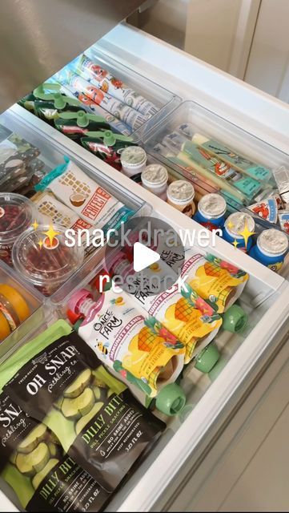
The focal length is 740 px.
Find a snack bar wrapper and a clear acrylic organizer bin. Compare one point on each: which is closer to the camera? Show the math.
Snack bar wrapper: at (84, 196), depth: about 112.1 cm
Clear acrylic organizer bin: at (138, 86), depth: about 127.6 cm
Compare the depths: 112.1 < 127.6
Closer: snack bar wrapper
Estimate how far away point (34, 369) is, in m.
0.98
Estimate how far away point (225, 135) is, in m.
1.22
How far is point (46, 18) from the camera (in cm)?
101.4
